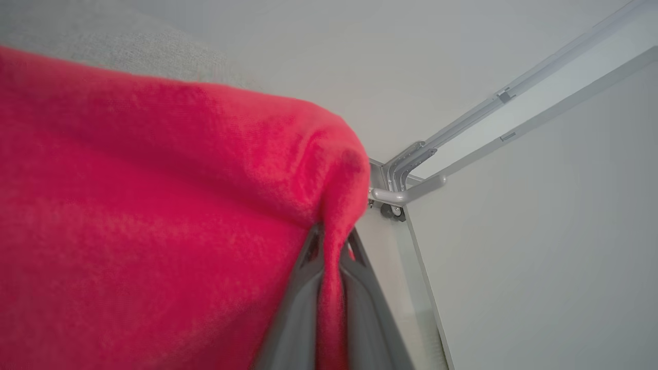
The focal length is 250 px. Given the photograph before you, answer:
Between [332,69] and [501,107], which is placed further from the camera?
[501,107]

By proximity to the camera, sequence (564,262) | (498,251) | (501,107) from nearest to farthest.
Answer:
(564,262)
(498,251)
(501,107)

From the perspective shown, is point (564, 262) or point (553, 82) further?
point (553, 82)

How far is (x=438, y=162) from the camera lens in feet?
2.975

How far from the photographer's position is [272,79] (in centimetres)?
57.2

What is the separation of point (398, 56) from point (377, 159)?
0.369m

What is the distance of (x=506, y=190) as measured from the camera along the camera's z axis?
579 mm

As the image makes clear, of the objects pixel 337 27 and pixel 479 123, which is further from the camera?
pixel 479 123

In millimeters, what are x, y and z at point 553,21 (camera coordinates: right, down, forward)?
(482, -395, 515)

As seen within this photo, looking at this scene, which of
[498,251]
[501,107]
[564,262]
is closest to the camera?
[564,262]

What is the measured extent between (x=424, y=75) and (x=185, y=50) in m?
0.545

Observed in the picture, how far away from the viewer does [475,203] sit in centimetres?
63.4

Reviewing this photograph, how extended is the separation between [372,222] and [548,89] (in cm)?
58.9

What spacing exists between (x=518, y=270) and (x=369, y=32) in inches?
23.01

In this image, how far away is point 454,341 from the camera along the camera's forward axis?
1.957 ft

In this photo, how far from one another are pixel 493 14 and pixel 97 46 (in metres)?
0.654

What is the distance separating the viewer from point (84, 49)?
17.3 centimetres

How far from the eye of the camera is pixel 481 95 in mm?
682

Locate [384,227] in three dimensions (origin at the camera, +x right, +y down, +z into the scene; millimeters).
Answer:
(188, 75, 865)

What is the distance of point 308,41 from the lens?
0.507m

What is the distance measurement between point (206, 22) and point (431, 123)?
62.1 centimetres

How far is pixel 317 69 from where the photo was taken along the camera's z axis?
1.846 ft

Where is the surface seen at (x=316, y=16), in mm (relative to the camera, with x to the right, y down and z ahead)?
(-22, -352, 467)
